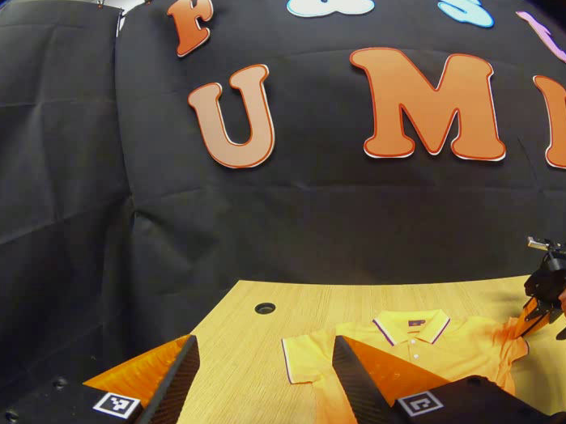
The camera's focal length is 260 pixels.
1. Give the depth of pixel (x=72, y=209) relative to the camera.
54.5 cm from the camera.
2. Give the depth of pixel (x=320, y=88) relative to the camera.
57.6 cm from the camera.
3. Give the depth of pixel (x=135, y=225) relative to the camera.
74.9 cm from the camera.
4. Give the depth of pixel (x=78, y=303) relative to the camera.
51.4 cm from the camera.
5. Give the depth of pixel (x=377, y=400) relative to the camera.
7.1 cm from the camera.
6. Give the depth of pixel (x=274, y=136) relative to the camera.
64.6 cm from the camera.
